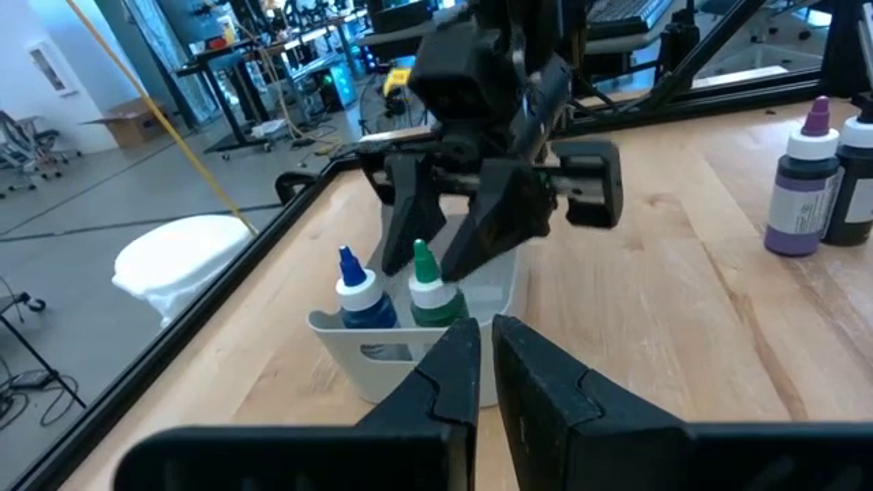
Give the depth of the blue-tipped bottle near (368, 313) relative to the camera. (in millimeters) Return JSON. -> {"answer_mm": 282}
Give the depth of the green-tipped bottle near (438, 307) relative to the camera. (in millimeters) Return JSON. -> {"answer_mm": 263}
How far must the arm move sideways so the gripper is aligned with the blue-tipped bottle near (368, 313)? (in millimeters) Return JSON. Use signs: + is right. -> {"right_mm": -56}
Please say if the green-tipped bottle near (438, 307) is on the left or right of the tool. Return JSON. -> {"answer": "left"}
